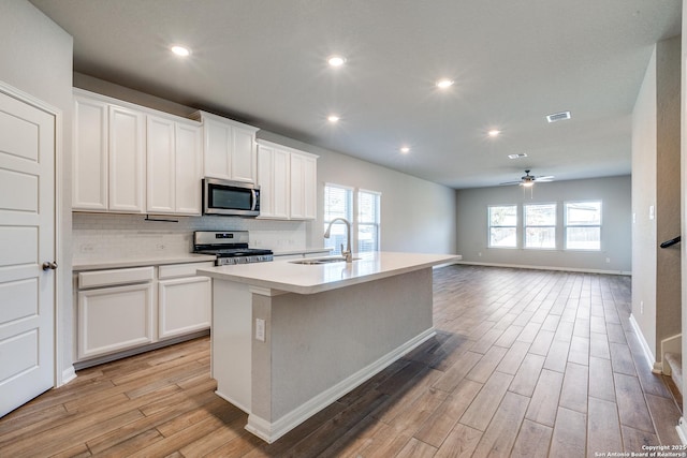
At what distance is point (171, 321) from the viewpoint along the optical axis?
10.2 feet

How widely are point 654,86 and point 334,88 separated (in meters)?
2.72

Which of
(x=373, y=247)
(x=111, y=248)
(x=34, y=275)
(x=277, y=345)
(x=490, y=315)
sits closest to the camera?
(x=277, y=345)

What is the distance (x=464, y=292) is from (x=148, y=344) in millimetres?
4957

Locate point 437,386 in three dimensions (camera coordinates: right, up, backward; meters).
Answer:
(0.69, -1.16, -2.37)

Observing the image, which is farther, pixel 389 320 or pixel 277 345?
pixel 389 320

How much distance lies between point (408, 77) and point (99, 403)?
354 centimetres

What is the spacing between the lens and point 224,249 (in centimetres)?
397

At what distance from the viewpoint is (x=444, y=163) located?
6754 millimetres

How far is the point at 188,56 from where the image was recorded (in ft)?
8.75

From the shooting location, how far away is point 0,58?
6.40 feet

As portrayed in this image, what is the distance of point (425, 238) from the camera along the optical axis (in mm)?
8828

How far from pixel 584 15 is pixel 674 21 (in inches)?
27.3

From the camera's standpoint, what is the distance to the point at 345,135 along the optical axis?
16.0 ft

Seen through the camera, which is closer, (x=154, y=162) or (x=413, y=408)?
(x=413, y=408)

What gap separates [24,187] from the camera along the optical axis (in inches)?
82.5

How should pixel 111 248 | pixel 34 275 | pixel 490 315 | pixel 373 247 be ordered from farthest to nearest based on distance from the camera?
1. pixel 373 247
2. pixel 490 315
3. pixel 111 248
4. pixel 34 275

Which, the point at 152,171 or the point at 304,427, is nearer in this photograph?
the point at 304,427

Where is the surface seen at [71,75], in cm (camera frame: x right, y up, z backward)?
(-209, 118, -246)

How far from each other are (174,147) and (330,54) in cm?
186

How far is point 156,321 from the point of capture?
3006 millimetres

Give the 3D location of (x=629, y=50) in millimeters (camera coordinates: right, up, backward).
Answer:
(2310, 1439, -2594)

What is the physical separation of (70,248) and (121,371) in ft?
3.52
